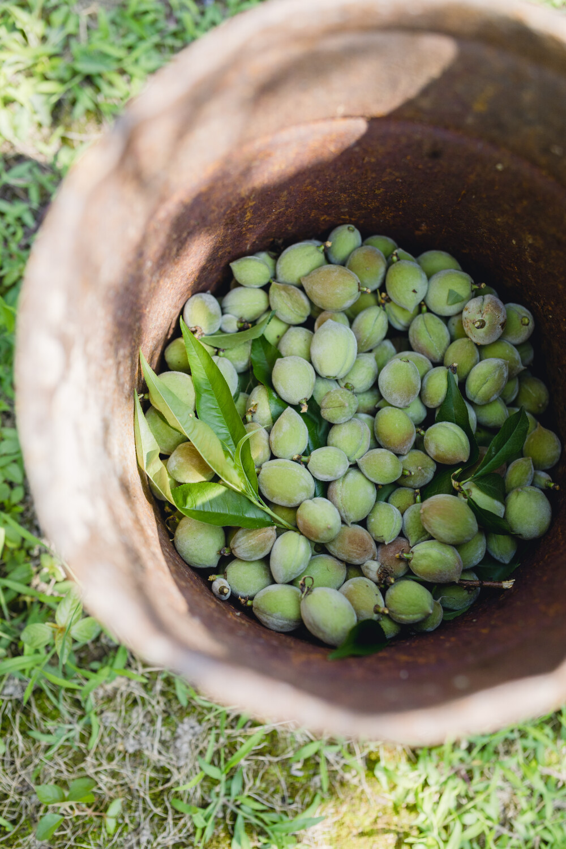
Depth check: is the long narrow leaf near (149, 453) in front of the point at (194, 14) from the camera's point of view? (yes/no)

Yes.

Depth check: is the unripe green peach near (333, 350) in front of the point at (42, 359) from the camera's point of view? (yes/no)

No.

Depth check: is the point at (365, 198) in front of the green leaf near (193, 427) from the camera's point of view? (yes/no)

No.

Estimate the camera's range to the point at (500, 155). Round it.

56 cm.

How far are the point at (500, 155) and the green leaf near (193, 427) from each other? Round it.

29 cm.

